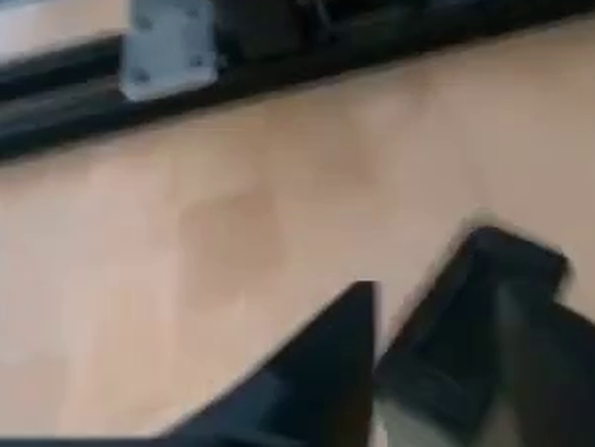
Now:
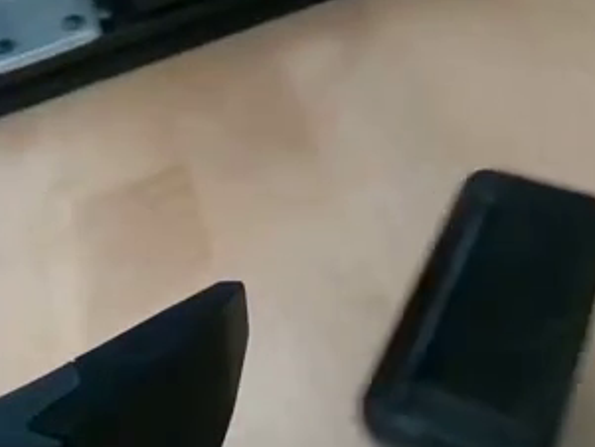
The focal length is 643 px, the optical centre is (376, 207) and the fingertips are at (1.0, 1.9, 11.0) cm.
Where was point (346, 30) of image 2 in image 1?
[414, 91]
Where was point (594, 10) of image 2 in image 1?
out of view
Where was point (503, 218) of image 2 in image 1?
[487, 258]
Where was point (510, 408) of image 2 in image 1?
[465, 380]
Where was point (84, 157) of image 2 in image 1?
[192, 172]
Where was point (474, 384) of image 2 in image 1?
[450, 365]
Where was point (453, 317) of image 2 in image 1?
[444, 320]
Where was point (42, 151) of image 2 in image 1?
[160, 164]
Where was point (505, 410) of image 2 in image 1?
[462, 382]
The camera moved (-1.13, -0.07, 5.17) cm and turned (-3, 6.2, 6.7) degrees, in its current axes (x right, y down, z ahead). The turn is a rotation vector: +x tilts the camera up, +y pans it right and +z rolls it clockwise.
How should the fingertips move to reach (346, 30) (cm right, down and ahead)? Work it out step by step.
Match in image 1: (414, 91)
Lens distortion: small
Corrected for the turn = (414, 91) rotated by (3, -6.2, -6.7) degrees = (329, 56)
Shift in y = 56 - 30 = 26 px
Pixels from centre = 56 - 207 = -151 px
Depth = (focal length * move down - pixels from centre * move ahead) / shift = (643 * (-0.07) - (-151) * 5.17) / 26 = (-45.01 - (-780.67)) / 26 = 735.66 / 26 = 28.3 cm
Right of the camera = (x - centre x) * depth / focal length = (346 - 376) * 28.3 / 643 = -1.3 cm
Down from the camera = (y - centre y) * depth / focal length = (30 - 207) * 28.3 / 643 = -7.8 cm
Offset = (right, down, depth) - fingertips = (-1.3, -7.8, 28.3) - (1.0, 1.9, 11.0) = (-2.3, -9.7, 17.3) cm
Between the fingers? no
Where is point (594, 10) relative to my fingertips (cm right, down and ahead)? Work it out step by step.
Match in image 1: out of view, so can't triangulate
Depth by eye ~ 27.2 cm
Right of the camera = (x - centre x) * depth / focal length = (594 - 376) * 27.2 / 643 = 9.2 cm
Down from the camera = (y - centre y) * depth / focal length = (10 - 207) * 27.2 / 643 = -8.3 cm
Offset = (right, down, depth) - fingertips = (9.2, -8.3, 27.2) - (1.0, 1.9, 11.0) = (8.2, -10.2, 16.2) cm
Between the fingers? no
